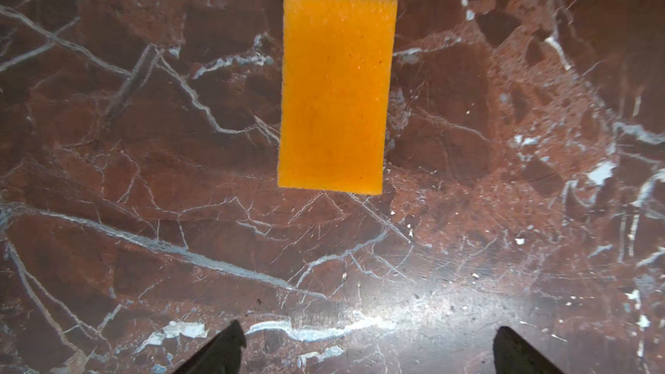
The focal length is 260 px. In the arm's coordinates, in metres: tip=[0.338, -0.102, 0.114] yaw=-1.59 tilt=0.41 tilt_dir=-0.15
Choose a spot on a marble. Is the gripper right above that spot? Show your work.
Marble: pixel (551, 220)
Going straight down, the gripper lands at: (358, 257)
Offset right in the image: about 0.150 m
Offset up in the image: about 0.025 m
Image right, in the arm's axes = (cos(yaw), sin(yaw)) = (cos(-1.59), sin(-1.59)) = (-0.019, -1.000)
Image up, in the arm's axes = (-sin(yaw), cos(yaw)) = (1.000, -0.019)
Move = offset right * image right + offset up * image up = 0.150 * (-0.019, -1.000) + 0.025 * (1.000, -0.019) = (0.022, -0.150) m
Goal = tip + move = (0.338, -0.102) + (0.022, -0.150) = (0.360, -0.252) m
Length of the move = sqrt(0.022^2 + (-0.150)^2) = 0.152 m
Lined up (within 0.02 m)? 0.152 >= 0.02, so no
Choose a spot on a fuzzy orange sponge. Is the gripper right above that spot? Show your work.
Fuzzy orange sponge: pixel (339, 27)
Going straight down, the gripper lands at: (358, 257)
Offset right in the image: about -0.012 m
Offset up in the image: about 0.143 m
Image right, in the arm's axes = (cos(yaw), sin(yaw)) = (cos(-1.59), sin(-1.59)) = (-0.019, -1.000)
Image up, in the arm's axes = (-sin(yaw), cos(yaw)) = (1.000, -0.019)
Move = offset right * image right + offset up * image up = -0.012 * (-0.019, -1.000) + 0.143 * (1.000, -0.019) = (0.143, 0.009) m
Goal = tip + move = (0.338, -0.102) + (0.143, 0.009) = (0.481, -0.093) m
Length of the move = sqrt(0.143^2 + 0.009^2) = 0.143 m
Lined up (within 0.02 m)? 0.143 >= 0.02, so no
